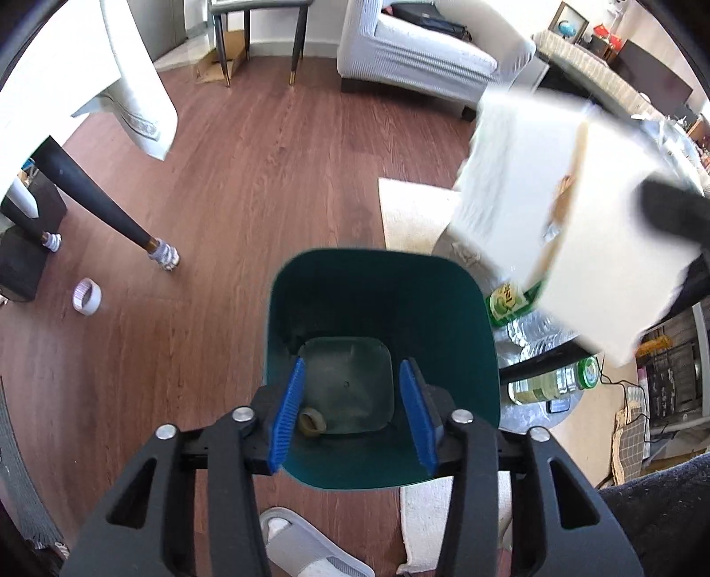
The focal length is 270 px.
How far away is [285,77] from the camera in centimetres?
91.8

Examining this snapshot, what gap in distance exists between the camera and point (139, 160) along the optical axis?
0.62 m

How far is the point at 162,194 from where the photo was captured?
581 millimetres

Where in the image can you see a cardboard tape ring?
[312,420]

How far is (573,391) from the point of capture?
26.4 centimetres

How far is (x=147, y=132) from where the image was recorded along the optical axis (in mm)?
226

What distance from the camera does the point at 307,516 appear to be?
0.37m

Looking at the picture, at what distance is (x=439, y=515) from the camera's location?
1.289 feet

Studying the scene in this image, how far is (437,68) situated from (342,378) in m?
1.05

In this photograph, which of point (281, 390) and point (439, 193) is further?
point (439, 193)

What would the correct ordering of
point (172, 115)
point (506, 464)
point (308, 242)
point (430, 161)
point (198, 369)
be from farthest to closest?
point (430, 161), point (308, 242), point (198, 369), point (172, 115), point (506, 464)

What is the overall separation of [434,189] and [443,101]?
742mm

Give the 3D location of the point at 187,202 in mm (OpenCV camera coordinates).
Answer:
(-427, -238, 584)

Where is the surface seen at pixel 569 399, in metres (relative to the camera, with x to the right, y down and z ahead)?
(0.449, 0.218, 0.397)

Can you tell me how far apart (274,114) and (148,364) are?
2.809ft

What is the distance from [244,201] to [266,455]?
657 mm

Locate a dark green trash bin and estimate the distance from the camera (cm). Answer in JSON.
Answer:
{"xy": [444, 284], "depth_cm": 30.6}

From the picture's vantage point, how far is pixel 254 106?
790 millimetres

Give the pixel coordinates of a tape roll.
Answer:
[87, 296]

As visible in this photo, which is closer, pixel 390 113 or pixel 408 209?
pixel 408 209
